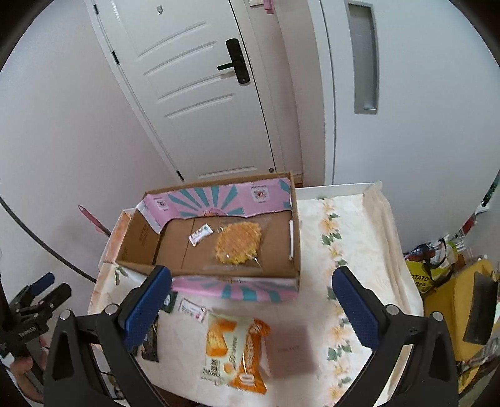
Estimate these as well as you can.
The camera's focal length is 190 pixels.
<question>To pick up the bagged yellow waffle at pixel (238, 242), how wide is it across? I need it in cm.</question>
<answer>8.7 centimeters</answer>
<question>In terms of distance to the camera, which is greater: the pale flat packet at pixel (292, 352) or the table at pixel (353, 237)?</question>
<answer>the table</answer>
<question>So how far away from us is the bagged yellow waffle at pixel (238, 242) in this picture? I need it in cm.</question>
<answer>35.4 centimeters</answer>
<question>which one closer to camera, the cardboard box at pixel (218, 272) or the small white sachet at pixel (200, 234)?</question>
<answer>the cardboard box</answer>
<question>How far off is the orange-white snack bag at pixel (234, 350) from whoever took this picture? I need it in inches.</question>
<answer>8.1 inches</answer>
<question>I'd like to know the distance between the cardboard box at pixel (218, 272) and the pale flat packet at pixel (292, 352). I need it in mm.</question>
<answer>163 millimeters</answer>
